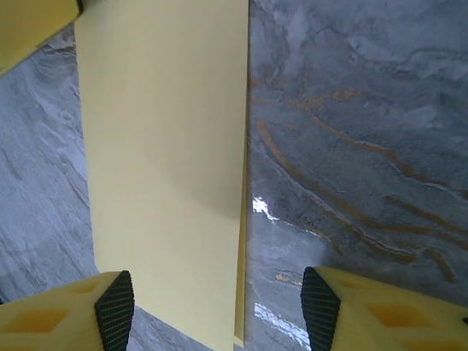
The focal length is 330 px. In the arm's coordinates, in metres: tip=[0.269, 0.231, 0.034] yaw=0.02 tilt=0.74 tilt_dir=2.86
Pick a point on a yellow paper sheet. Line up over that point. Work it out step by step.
Yellow paper sheet: pixel (162, 25)
Going straight down, the gripper lands at: (261, 253)
Error right in the image: about -0.040 m
Error up in the image: about 0.074 m
Image right, in the arm's axes = (cos(yaw), sin(yaw)) = (cos(0.02), sin(0.02)) = (1.000, 0.020)
Image up, in the arm's axes = (-sin(yaw), cos(yaw)) = (-0.020, 1.000)
Move = error right * image right + error up * image up = -0.040 * (1.000, 0.020) + 0.074 * (-0.020, 1.000) = (-0.041, 0.073) m
Target = tip + move = (0.269, 0.231) + (-0.041, 0.073) = (0.228, 0.304) m
Length of the move = sqrt((-0.041)^2 + 0.073^2) = 0.084 m
Lined up already (within 0.02 m)? 0.084 >= 0.02, so no
